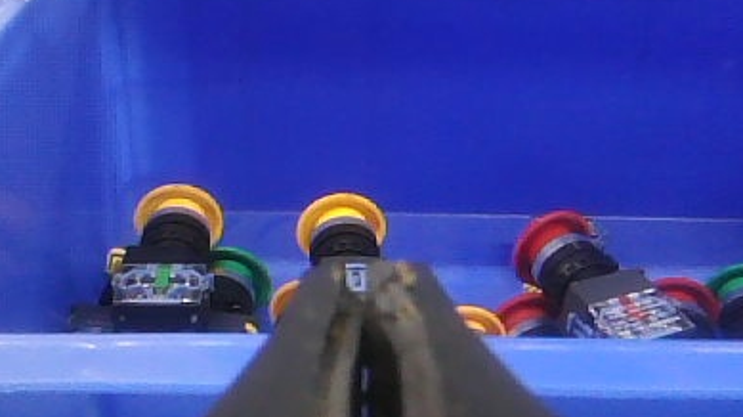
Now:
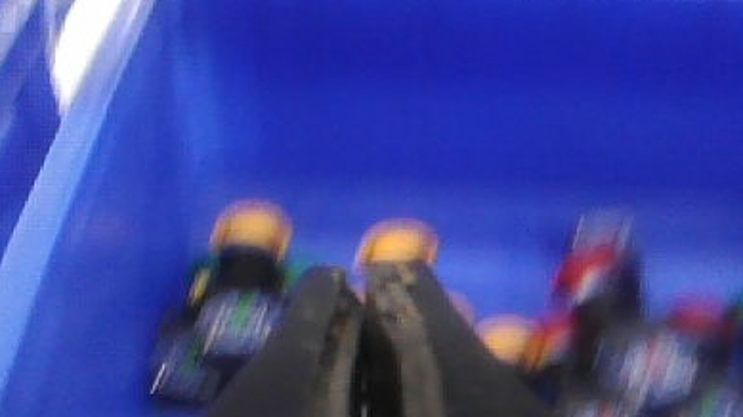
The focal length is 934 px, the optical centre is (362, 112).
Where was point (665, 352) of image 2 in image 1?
[644, 300]
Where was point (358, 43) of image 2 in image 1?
[298, 17]
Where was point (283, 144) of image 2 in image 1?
[219, 144]
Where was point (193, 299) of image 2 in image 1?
[113, 269]
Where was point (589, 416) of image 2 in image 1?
hidden
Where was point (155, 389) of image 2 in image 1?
hidden
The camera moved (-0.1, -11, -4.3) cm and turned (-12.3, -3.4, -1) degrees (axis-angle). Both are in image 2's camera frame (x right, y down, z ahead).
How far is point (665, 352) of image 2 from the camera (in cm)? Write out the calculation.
Match in image 1: (644, 300)
Lens distortion: small
Corrected for the turn = (644, 300) rotated by (12.3, 3.4, 1) degrees = (698, 104)
Parallax in y = 104 - 352 = -248 px
Pixels from centre = 104 - 112 = -8 px
Depth = (focal length · move down - pixels from centre · move ahead) / parallax = (934 · (-11) - (-8) · (-4.3)) / (-248) = (-10274 - 34.4) / (-248) = -10308.4 / (-248) = 41.6 cm
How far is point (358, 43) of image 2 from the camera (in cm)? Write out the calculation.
Match in image 1: (298, 17)
Lens distortion: small
Corrected for the turn = (298, 17) rotated by (12.3, 3.4, 1) degrees = (356, -194)
Parallax in y = -194 - 43 = -237 px
Pixels from centre = -194 - 112 = -306 px
Depth = (focal length · move down - pixels from centre · move ahead) / parallax = (934 · (-11) - (-306) · (-4.3)) / (-237) = (-10274 - 1315.8) / (-237) = -11589.8 / (-237) = 48.9 cm
